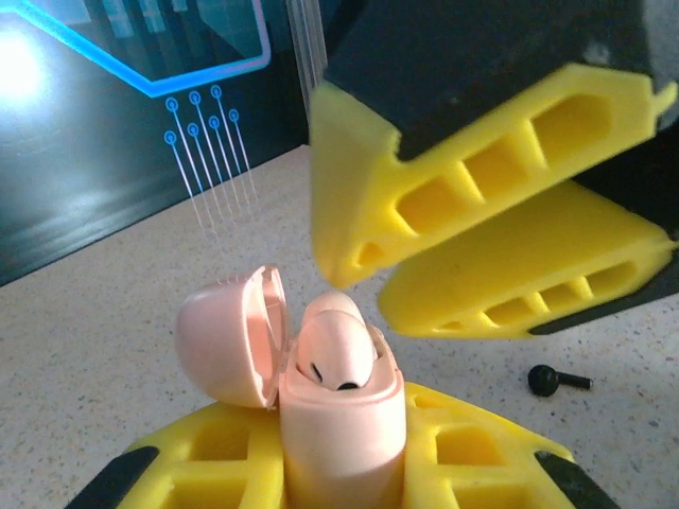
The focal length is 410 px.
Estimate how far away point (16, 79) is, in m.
0.416
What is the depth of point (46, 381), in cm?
29.4
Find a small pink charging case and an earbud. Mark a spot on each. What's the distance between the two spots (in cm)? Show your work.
Small pink charging case: at (343, 437), depth ≈ 5.7 cm
Earbud: at (335, 349), depth ≈ 6.3 cm
Gap across the image ≈ 1.1 cm
Depth gap = 6.3 - 5.7 = 0.6 cm
Total distance = sqrt(gap across the image^2 + depth gap^2) = sqrt(1.1^2 + 0.6^2) = 1.3 cm
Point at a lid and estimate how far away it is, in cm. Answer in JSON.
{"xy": [231, 338], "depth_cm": 5.9}
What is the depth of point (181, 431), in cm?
6.6
